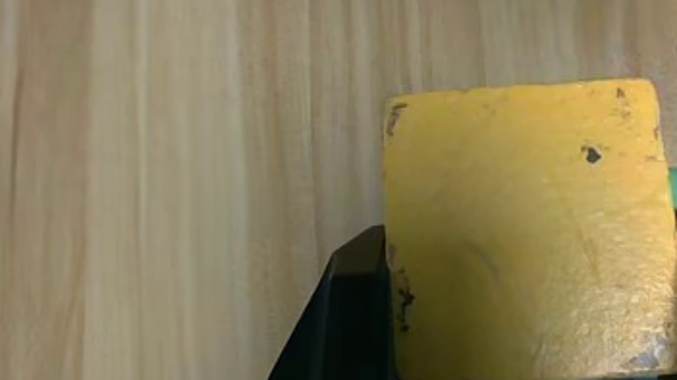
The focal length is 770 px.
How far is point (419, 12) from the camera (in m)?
0.25
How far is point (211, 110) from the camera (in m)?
0.26
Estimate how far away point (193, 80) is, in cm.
25.8
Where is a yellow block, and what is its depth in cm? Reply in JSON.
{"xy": [527, 217], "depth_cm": 10.2}
